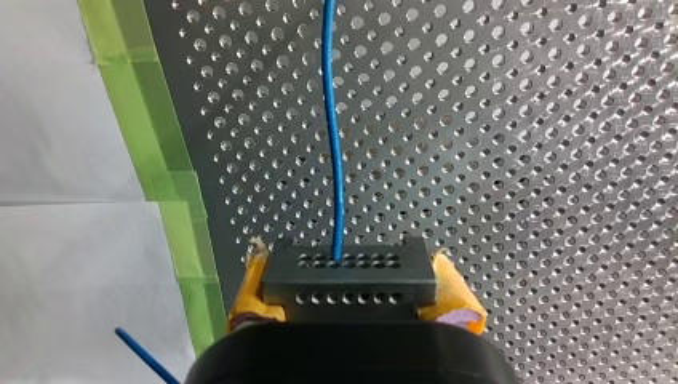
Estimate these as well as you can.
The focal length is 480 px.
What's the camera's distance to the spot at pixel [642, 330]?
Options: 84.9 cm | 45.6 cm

45.6 cm

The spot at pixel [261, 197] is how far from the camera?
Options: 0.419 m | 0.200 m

0.419 m

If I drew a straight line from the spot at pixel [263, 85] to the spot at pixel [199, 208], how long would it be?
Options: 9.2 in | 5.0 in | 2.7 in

5.0 in

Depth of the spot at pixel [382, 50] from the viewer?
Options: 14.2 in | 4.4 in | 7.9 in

14.2 in

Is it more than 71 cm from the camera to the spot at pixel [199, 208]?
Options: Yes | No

No

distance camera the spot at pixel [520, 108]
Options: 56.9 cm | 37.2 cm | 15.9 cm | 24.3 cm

37.2 cm

